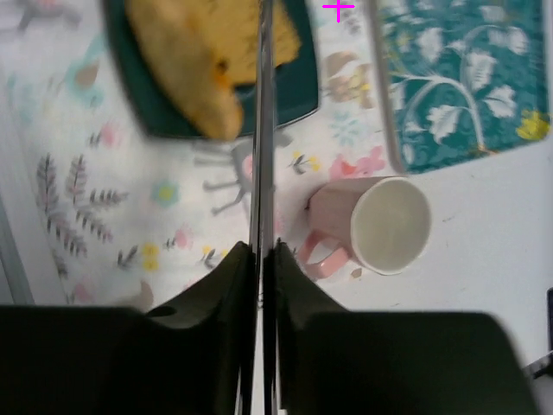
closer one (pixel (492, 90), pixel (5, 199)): Pixel (5, 199)
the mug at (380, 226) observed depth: 29.0cm
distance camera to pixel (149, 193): 31.4cm
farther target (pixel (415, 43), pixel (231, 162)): Pixel (415, 43)
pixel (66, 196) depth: 29.1cm
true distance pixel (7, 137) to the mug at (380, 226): 31.8cm
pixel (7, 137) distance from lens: 27.3cm
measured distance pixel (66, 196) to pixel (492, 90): 51.3cm
